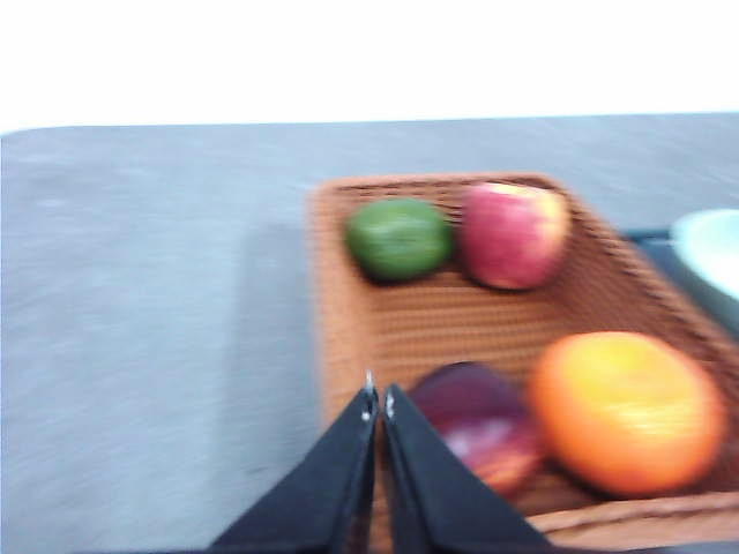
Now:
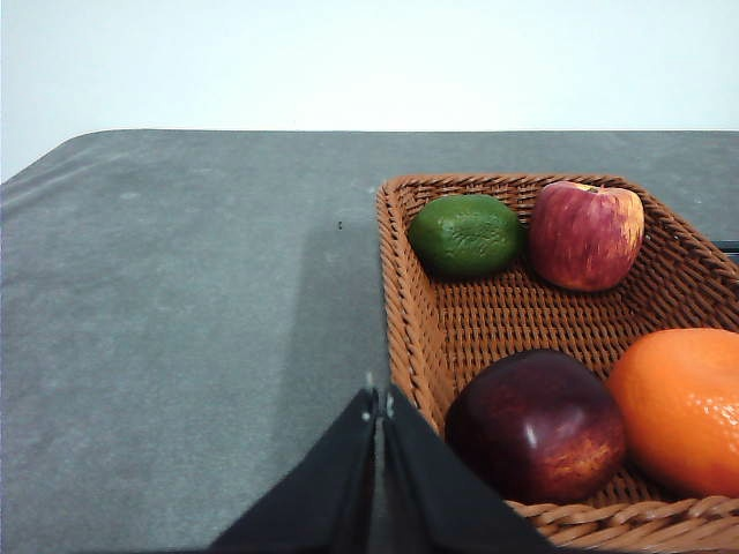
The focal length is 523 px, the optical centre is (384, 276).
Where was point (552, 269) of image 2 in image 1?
[481, 269]
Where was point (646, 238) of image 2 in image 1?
[566, 236]
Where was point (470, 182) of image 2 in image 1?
[402, 183]
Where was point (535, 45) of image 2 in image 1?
[465, 33]
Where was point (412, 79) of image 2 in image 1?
[346, 68]
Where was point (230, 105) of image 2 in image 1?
[157, 97]
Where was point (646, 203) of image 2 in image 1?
[567, 201]
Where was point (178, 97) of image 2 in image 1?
[100, 90]
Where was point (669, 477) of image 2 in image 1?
[581, 473]
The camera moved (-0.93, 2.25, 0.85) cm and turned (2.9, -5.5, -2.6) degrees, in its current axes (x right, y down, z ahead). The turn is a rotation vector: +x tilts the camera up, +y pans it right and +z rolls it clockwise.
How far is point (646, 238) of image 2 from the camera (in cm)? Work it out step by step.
In image 1: (566, 236)
Lens distortion: small
Without the rotation = (566, 236) rotated by (-2.9, 5.5, 2.6) degrees = (625, 271)
Shift in y = 271 - 238 = 33 px
Pixels from centre = 271 - 276 = -5 px
Depth = (focal length · move down - pixels from centre · move ahead) / shift = (523 · 2.25 - (-5) · 0.85) / 33 = (1176.75 - (-4.25)) / 33 = 1181 / 33 = 35.8 cm
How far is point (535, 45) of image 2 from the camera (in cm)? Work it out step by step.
In image 1: (465, 33)
Lens distortion: small
Without the rotation = (465, 33) rotated by (-2.9, 5.5, 2.6) degrees = (525, 65)
Shift in y = 65 - 45 = 20 px
Pixels from centre = 65 - 276 = -211 px
Depth = (focal length · move down - pixels from centre · move ahead) / shift = (523 · 2.25 - (-211) · 0.85) / 20 = (1176.75 - (-179.35)) / 20 = 1356.1 / 20 = 67.8 cm
